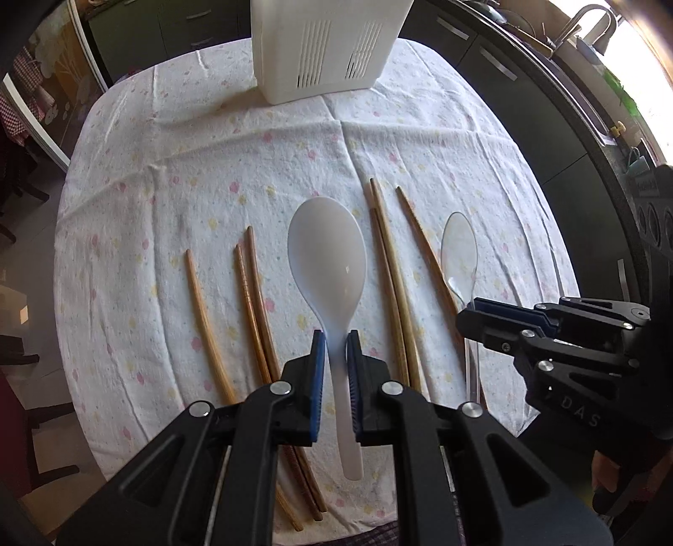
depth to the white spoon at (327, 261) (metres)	0.117
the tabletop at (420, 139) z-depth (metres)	0.233
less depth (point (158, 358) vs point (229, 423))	point (229, 423)
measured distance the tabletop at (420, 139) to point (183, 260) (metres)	0.250
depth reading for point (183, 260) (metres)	0.172
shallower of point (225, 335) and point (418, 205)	point (225, 335)
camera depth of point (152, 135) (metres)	0.190
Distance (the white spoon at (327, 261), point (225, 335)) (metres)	0.100
